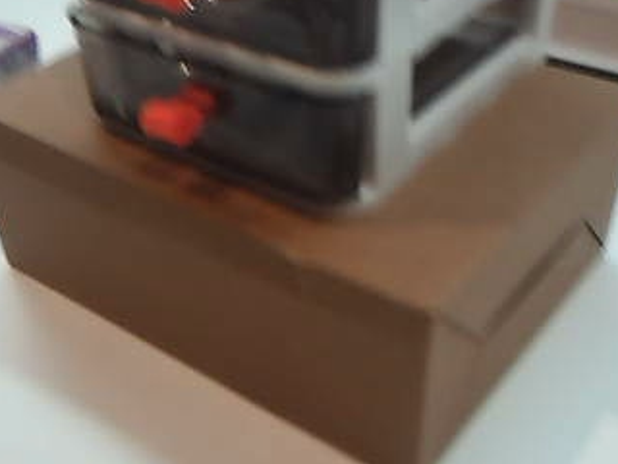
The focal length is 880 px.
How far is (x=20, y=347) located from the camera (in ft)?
1.269

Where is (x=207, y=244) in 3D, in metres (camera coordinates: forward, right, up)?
(0.311, -0.036, -0.004)

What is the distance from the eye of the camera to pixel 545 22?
375mm

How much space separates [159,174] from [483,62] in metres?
0.138

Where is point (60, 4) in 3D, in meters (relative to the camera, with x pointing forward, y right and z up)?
(0.679, -0.190, 0.174)

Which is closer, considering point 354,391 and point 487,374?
point 354,391

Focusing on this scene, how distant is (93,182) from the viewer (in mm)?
341

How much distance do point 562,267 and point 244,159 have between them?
0.483ft

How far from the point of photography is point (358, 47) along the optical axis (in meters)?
0.267

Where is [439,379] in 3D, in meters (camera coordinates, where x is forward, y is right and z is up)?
(0.290, 0.043, -0.049)

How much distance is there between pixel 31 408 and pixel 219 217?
0.124 metres

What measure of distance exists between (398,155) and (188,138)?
0.075 metres

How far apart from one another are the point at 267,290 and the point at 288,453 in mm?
73

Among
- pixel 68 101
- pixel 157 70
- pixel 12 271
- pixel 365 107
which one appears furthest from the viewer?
pixel 12 271

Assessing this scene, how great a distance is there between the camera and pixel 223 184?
32.1 cm

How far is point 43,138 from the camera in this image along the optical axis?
1.157 feet

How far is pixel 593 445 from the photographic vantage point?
0.334m

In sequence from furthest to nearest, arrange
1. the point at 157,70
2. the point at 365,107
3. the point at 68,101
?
the point at 68,101 > the point at 157,70 > the point at 365,107

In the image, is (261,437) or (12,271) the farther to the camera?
(12,271)

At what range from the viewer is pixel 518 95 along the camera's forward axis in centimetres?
36.6

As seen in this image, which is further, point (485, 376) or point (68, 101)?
point (68, 101)

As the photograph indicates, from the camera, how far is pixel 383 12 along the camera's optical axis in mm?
264

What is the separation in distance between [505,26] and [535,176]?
2.98 inches
